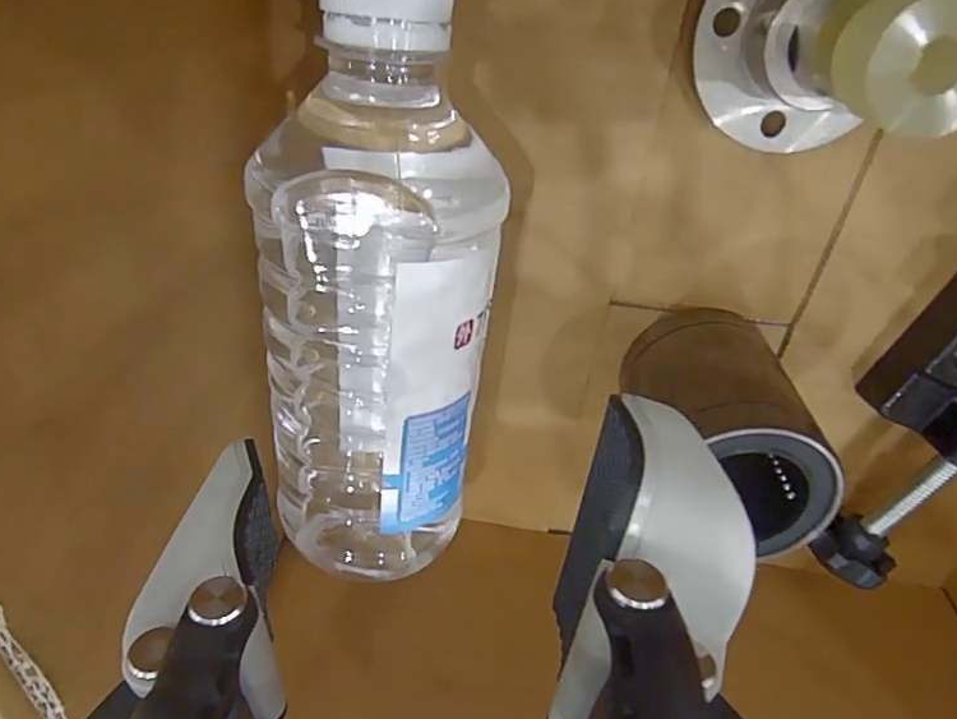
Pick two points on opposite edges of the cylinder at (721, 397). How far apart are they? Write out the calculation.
Actual size ≈ 7.9 cm
Endpoints: (659, 321), (826, 524)
Size in pixels = √((826 - 659)² + (524 - 321)²) = 263 px
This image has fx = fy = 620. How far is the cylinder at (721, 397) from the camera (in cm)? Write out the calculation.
Distance = focal length × actual size / size in pixels = 620 × 7.9 / 263 = 18.6 cm
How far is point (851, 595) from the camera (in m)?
0.25
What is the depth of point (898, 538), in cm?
24.3
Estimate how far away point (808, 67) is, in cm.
13.9
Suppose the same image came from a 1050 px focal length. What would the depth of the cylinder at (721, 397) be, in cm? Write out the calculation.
Distance = focal length × actual size / size in pixels = 1050 × 7.9 / 263 = 31.5 cm
